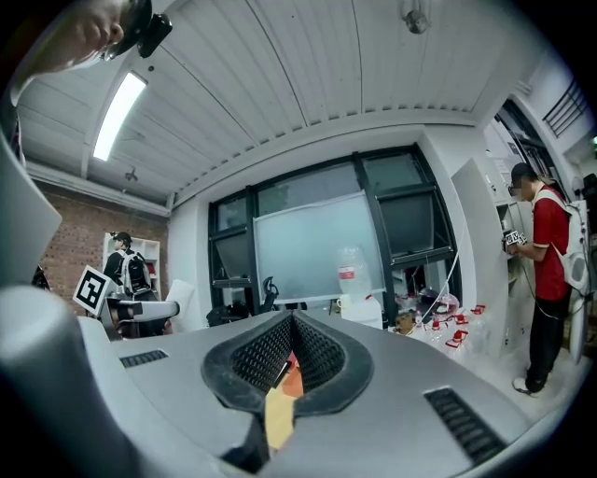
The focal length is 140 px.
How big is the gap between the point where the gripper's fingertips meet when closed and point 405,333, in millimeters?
1609

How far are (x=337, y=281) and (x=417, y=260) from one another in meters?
0.951

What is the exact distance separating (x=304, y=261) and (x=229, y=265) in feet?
4.369

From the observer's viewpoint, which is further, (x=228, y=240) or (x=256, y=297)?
(x=228, y=240)

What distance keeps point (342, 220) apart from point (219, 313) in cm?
210.4

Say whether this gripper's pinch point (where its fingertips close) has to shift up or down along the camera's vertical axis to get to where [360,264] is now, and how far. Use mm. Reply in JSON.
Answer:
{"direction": "down", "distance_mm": 130}

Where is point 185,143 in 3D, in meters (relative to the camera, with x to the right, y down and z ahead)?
(-1.459, -1.274, 1.329)

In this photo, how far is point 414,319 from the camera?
1072mm

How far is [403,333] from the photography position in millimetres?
1019

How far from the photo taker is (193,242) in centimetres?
202.6

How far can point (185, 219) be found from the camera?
2.196 m

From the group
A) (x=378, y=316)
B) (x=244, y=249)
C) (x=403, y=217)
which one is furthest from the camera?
(x=244, y=249)

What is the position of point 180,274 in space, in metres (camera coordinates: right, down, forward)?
(-2.057, 0.597, 2.040)

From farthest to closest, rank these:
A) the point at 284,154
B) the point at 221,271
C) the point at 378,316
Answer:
the point at 221,271, the point at 284,154, the point at 378,316

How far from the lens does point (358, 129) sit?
53.74 inches

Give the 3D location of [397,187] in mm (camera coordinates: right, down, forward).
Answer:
(1204, -646, 1424)

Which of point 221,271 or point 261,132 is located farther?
point 221,271

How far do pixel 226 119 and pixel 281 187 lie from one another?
1.165 metres

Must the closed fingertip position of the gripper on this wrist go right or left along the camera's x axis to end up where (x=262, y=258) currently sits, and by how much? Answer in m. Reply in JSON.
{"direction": "left", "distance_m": 0.476}

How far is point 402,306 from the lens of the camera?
5.222 feet

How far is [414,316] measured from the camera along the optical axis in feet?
3.524

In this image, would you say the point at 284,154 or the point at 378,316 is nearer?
the point at 378,316

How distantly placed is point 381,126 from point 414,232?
4.527ft

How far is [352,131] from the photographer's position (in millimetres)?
1389

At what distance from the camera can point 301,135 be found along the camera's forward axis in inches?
60.77

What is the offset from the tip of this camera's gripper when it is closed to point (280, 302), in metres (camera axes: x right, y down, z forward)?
(-0.217, 0.754, 1.669)

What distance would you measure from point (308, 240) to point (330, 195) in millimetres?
676
